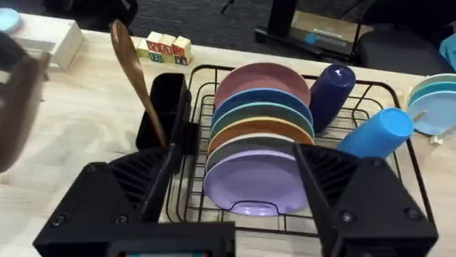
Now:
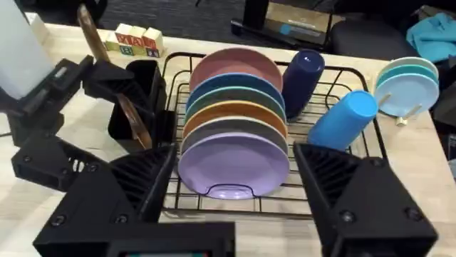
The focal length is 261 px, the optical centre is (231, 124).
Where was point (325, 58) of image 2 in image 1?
[355, 72]
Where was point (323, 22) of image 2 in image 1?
[350, 32]
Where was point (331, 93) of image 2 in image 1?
[359, 107]
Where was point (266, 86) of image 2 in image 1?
[294, 102]
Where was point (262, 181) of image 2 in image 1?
[288, 199]
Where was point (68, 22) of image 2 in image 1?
[102, 28]
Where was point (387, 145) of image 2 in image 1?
[421, 165]
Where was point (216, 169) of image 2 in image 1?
[240, 184]
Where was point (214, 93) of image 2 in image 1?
[241, 108]
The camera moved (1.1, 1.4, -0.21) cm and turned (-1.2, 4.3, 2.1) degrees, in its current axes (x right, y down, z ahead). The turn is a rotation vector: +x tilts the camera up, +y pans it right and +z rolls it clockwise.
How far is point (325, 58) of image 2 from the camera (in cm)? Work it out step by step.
Same point in image 1: (355, 72)
Lens distortion: small
Without the rotation = (355, 72) rotated by (1.2, -4.3, -2.1) degrees = (330, 64)
Parallax in y = 64 - 58 = 6 px, too small to triangulate
Depth by eye ~ 67.9 cm
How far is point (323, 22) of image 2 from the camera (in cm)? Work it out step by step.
Same point in image 1: (350, 32)
Lens distortion: small
Without the rotation = (350, 32) rotated by (1.2, -4.3, -2.1) degrees = (324, 25)
Parallax in y = 25 - 22 = 3 px, too small to triangulate
Depth by eye ~ 194.0 cm
